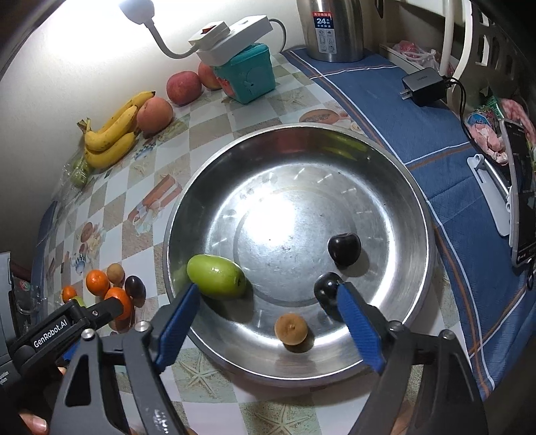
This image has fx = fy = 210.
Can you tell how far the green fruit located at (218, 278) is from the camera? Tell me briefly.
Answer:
Along the camera's viewing axis, the green fruit located at (218, 278) is 15.2 cm out.
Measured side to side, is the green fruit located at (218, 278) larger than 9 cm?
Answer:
no
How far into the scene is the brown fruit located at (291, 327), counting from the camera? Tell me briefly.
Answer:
The brown fruit located at (291, 327) has a depth from the camera of 13.7 cm.
